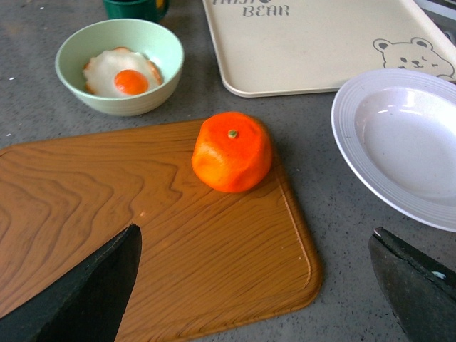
A grasp on the orange requires a jaw opening of about 2.7 in.
Judging by eye, the orange is 9.1 in from the camera.
Relative to the camera, the white ridged plate sits at a depth of 12.9 in.
Measured from the camera, the wooden cutting board is 9.7 in away.
